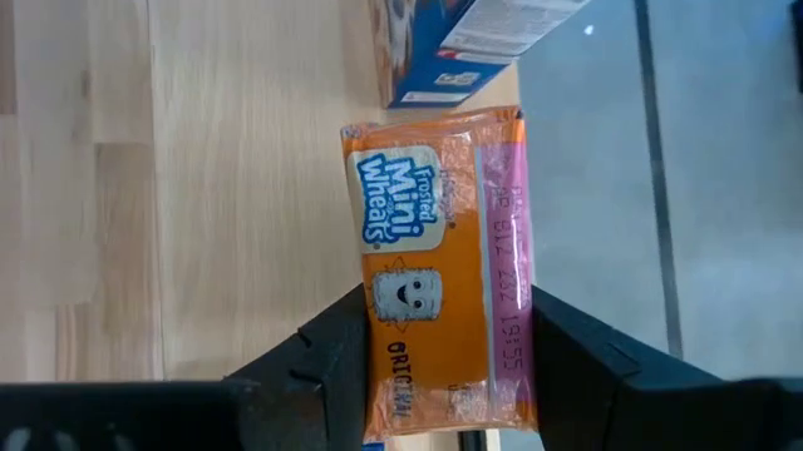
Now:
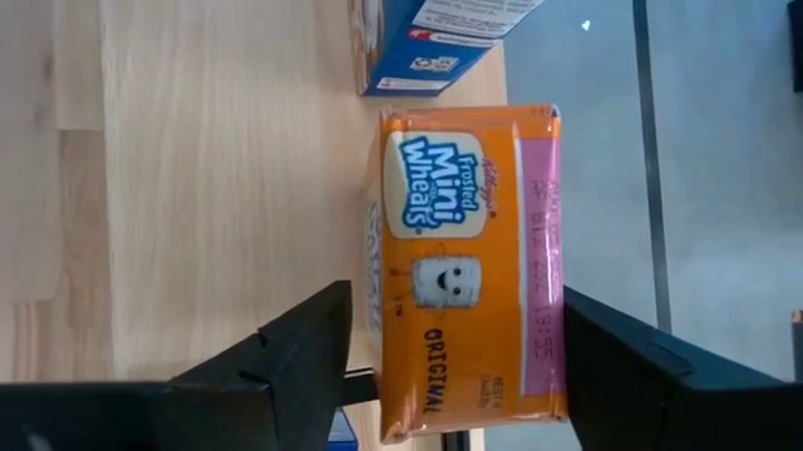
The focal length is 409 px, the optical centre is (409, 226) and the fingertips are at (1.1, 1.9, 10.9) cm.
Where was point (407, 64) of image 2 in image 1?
[432, 79]
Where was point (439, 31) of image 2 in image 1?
[465, 51]
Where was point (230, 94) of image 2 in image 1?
[265, 109]
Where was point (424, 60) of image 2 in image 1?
[448, 76]
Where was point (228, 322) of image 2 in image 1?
[266, 322]
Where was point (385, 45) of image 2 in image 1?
[413, 63]
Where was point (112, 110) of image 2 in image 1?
[160, 126]
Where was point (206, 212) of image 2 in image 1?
[245, 219]
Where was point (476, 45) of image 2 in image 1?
[496, 62]
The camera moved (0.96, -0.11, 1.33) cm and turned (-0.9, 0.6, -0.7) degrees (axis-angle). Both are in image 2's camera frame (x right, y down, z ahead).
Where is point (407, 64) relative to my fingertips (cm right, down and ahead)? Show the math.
In image 1: (432, 79)
Lens distortion: small
Without the rotation = (432, 79) rotated by (0.9, -0.6, 0.7) degrees = (430, 72)
Shift in x = 430 - 407 = 23 px
Pixels from centre = 430 - 409 = 21 px
Depth = (focal length * move right - pixels from centre * move ahead) / shift = (409 * 0.96 - 21 * 1.33) / 23 = (392.64 - 27.93) / 23 = 364.71 / 23 = 15.9 cm
Right of the camera = (x - centre x) * depth / focal length = (407 - 409) * 15.9 / 409 = -0.1 cm
Down from the camera = (y - centre y) * depth / focal length = (64 - 226) * 15.9 / 409 = -6.3 cm
Offset = (right, down, depth) - fingertips = (-0.1, -6.3, 15.9) - (1.1, 1.9, 10.9) = (-1.2, -8.2, 5.0) cm
Would the fingertips close on that exact spot? no
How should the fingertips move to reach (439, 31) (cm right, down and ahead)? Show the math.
In image 1: (465, 51)
Lens distortion: small
Without the rotation = (465, 51) rotated by (0.9, -0.6, 0.7) degrees = (463, 44)
Shift in x = 463 - 439 = 24 px
Pixels from centre = 463 - 409 = 54 px
Depth = (focal length * move right - pixels from centre * move ahead) / shift = (409 * 0.96 - 54 * 1.33) / 24 = (392.64 - 71.82) / 24 = 320.82 / 24 = 13.4 cm
Right of the camera = (x - centre x) * depth / focal length = (439 - 409) * 13.4 / 409 = 1.0 cm
Down from the camera = (y - centre y) * depth / focal length = (31 - 226) * 13.4 / 409 = -6.4 cm
Offset = (right, down, depth) - fingertips = (1.0, -6.4, 13.4) - (1.1, 1.9, 10.9) = (-0.1, -8.3, 2.5) cm
Would the fingertips close on that exact spot? no
